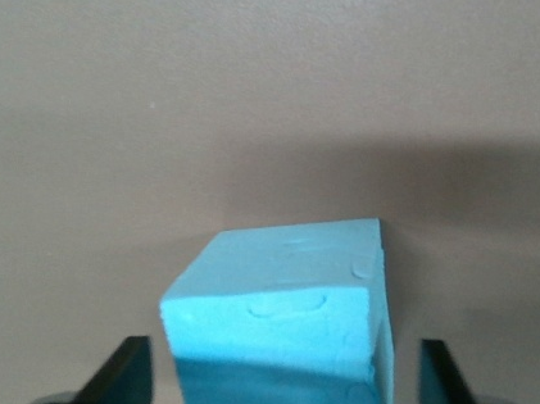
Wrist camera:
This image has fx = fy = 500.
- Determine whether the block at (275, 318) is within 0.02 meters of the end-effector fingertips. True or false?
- False
